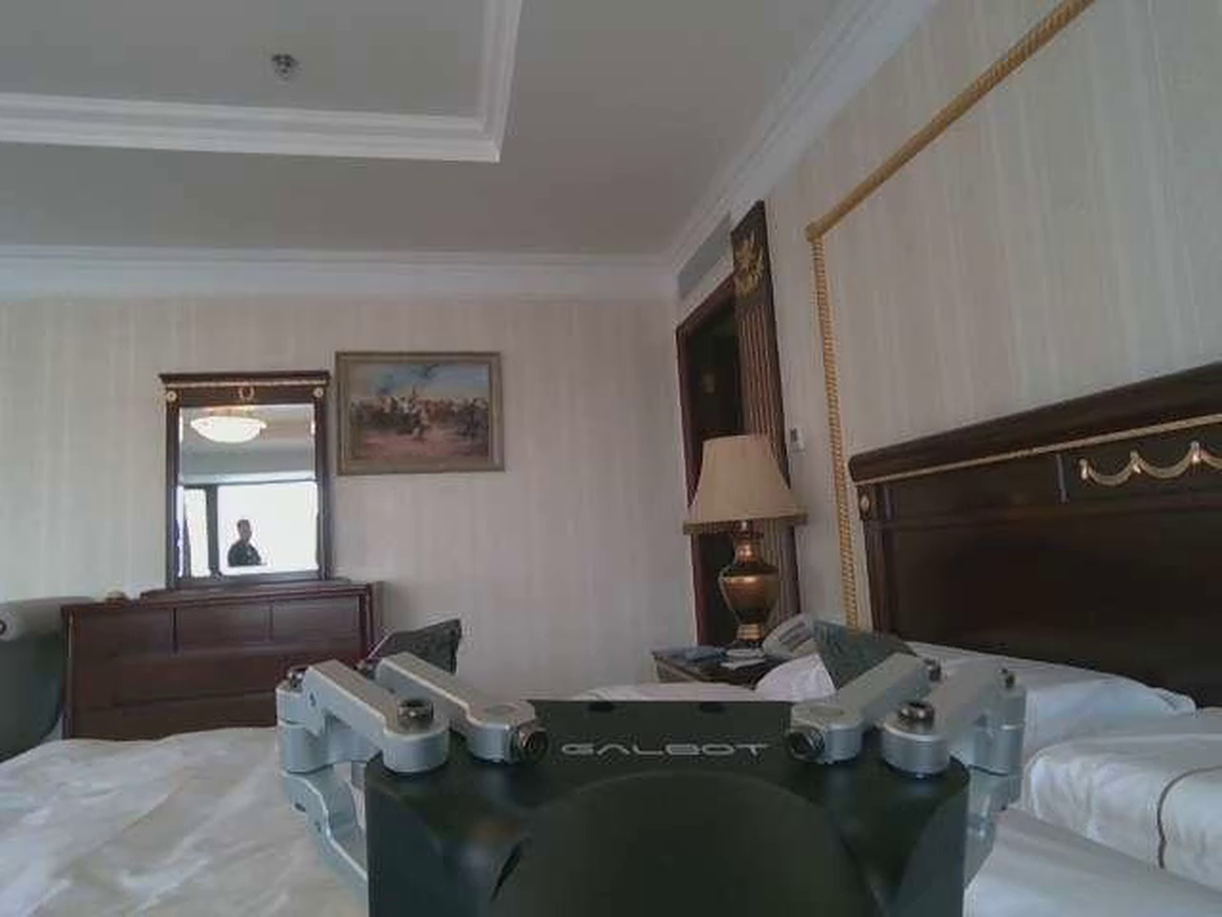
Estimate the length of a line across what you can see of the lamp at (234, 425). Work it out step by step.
Real size ≈ 32.8 cm
Opposite edges: (191, 425), (266, 425)
Size in pixels = 266 - 191 = 75 px
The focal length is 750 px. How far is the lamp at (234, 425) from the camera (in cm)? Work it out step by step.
Depth = focal length · real size / size in pixels = 750 · 32.8 / 75 = 328.0 cm
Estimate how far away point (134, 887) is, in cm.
84.9
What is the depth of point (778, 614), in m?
2.728
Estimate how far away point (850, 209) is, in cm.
228.0
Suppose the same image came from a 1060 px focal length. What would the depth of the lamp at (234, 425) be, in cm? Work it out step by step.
Depth = focal length · real size / size in pixels = 1060 · 32.8 / 75 = 463.6 cm
